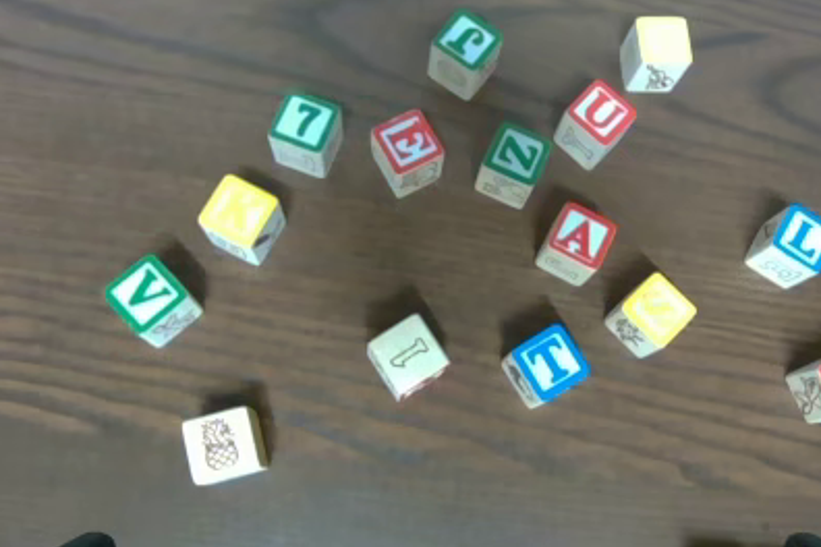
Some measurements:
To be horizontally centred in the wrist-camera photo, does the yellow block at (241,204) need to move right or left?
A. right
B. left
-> A.
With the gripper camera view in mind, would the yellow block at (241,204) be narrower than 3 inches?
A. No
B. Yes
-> B.
